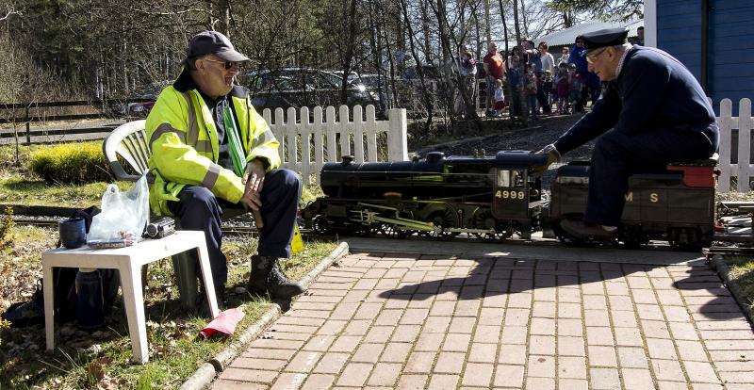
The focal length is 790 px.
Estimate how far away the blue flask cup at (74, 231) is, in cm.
397.3
